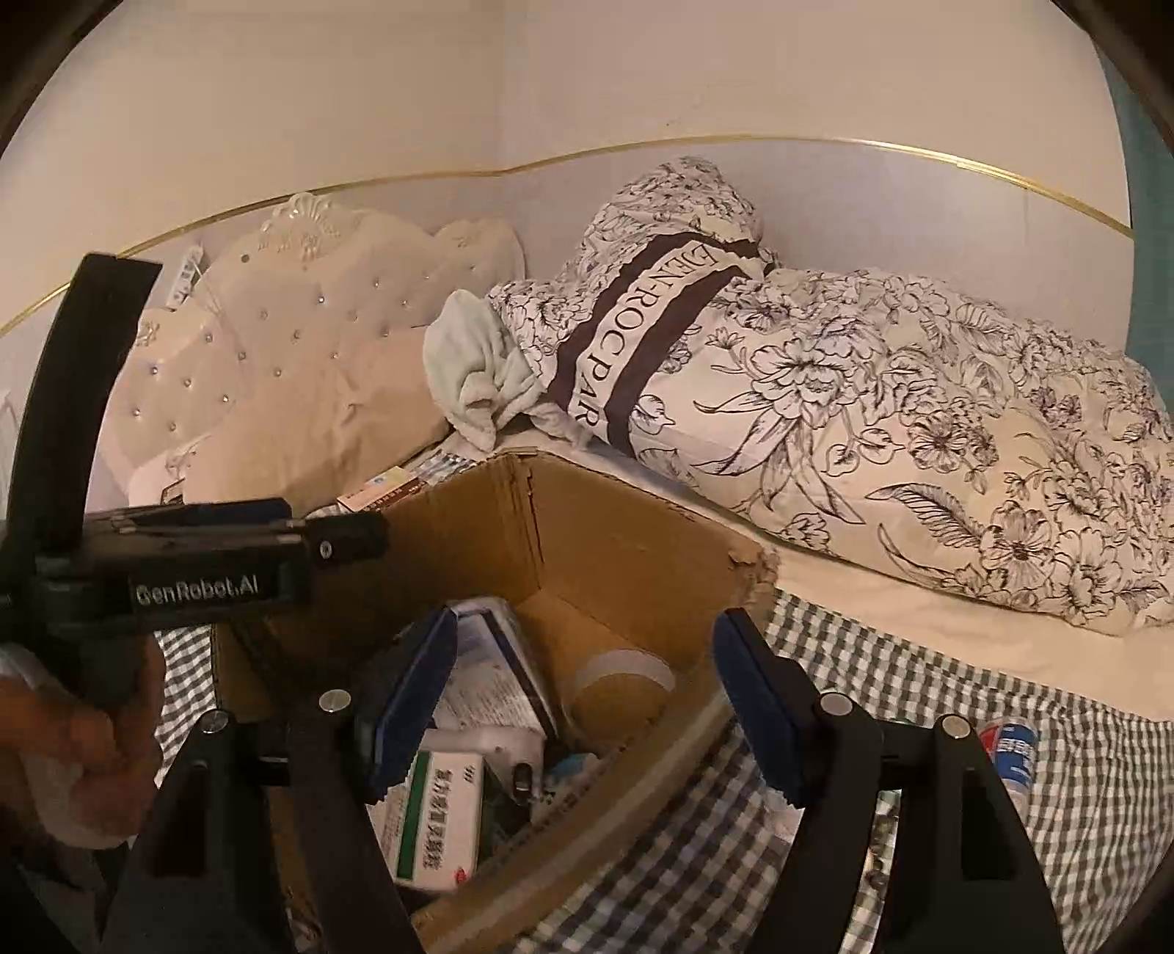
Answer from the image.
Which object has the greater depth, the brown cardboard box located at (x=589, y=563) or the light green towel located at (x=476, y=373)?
light green towel
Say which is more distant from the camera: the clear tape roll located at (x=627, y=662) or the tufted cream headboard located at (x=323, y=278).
tufted cream headboard
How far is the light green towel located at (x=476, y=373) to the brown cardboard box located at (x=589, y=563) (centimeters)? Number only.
44.4
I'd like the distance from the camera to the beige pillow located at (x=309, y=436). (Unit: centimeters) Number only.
54.9
